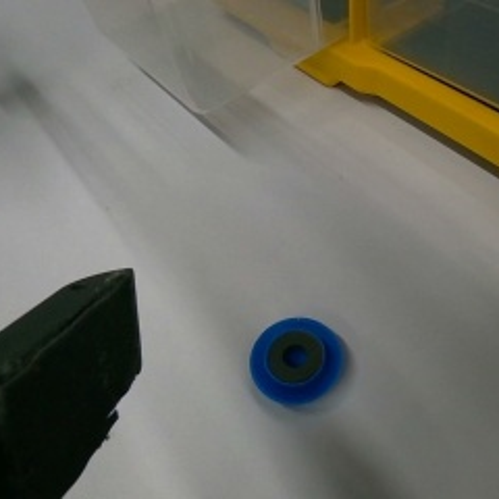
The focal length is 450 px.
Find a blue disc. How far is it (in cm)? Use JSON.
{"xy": [296, 356], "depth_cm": 14.6}
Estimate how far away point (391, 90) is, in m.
0.209
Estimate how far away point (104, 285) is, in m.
0.077
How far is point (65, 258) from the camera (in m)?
0.187
